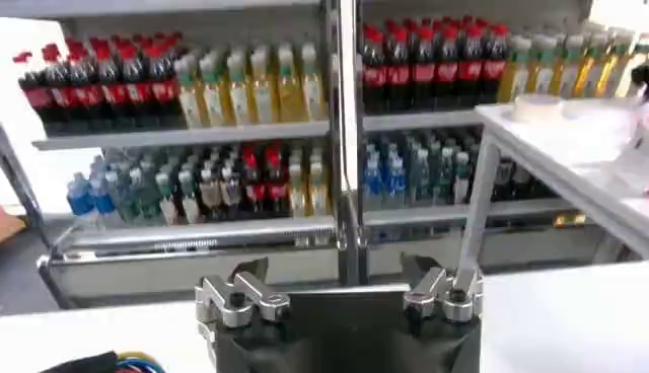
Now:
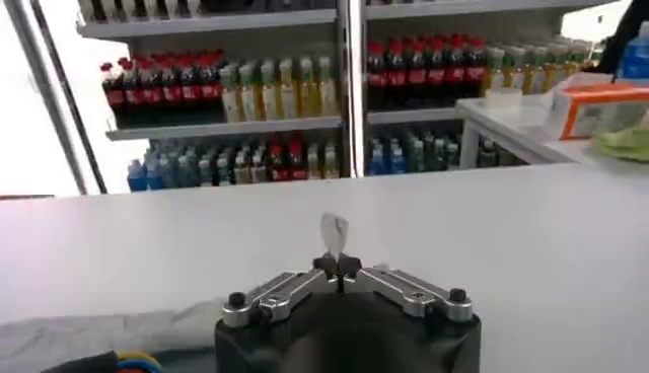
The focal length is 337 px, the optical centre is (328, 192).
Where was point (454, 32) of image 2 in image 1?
[466, 15]
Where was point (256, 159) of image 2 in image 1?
[226, 173]
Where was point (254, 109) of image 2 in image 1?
[220, 113]
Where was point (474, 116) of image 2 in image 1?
[498, 131]
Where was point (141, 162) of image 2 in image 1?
[86, 175]
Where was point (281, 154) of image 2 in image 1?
[257, 166]
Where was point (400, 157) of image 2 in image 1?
[400, 169]
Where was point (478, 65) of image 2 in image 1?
[498, 58]
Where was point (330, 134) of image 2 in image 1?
[315, 139]
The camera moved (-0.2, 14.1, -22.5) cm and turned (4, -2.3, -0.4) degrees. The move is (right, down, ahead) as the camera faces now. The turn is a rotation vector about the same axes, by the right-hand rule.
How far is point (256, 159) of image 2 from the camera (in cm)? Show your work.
In image 1: (226, 173)
Lens distortion: small
With the camera's turn undone = (226, 173) rotated by (-4, 2.3, 0.4) degrees = (241, 196)
Disparity in y = 196 - 159 = 37 px
Pixels from centre = 196 - 192 = 4 px
Depth = (focal length · move down - pixels from centre · move ahead) / disparity = (337 · 14.1 - 4 · (-22.5)) / 37 = (4751.7 - (-90)) / 37 = 4841.7 / 37 = 130.9 cm
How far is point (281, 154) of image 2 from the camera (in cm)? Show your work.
In image 1: (257, 166)
Lens distortion: small
With the camera's turn undone = (257, 166) rotated by (-4, 2.3, 0.4) degrees = (271, 189)
Disparity in y = 189 - 154 = 35 px
Pixels from centre = 189 - 192 = -3 px
Depth = (focal length · move down - pixels from centre · move ahead) / disparity = (337 · 14.1 - (-3) · (-22.5)) / 35 = (4751.7 - 67.5) / 35 = 4684.2 / 35 = 133.8 cm
